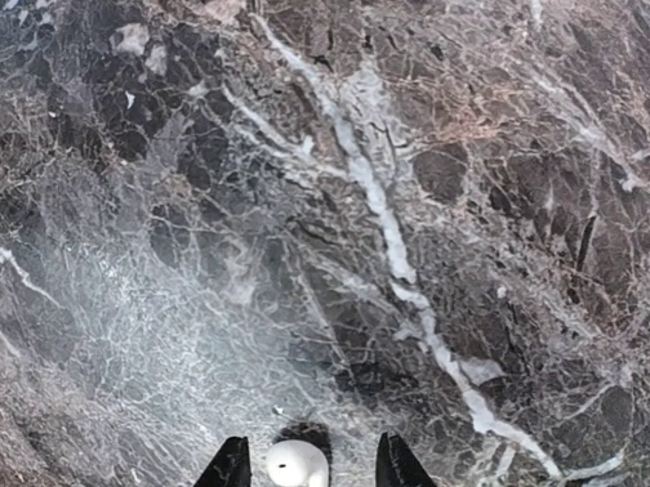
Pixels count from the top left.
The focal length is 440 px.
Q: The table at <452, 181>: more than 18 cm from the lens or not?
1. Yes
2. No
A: 2.
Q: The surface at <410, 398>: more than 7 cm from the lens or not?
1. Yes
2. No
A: 1.
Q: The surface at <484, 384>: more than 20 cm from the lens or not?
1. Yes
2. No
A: 2.
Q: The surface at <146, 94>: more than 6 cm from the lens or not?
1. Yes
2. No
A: 1.
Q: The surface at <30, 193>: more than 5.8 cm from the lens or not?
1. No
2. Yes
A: 2.
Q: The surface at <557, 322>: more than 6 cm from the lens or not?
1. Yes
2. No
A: 1.
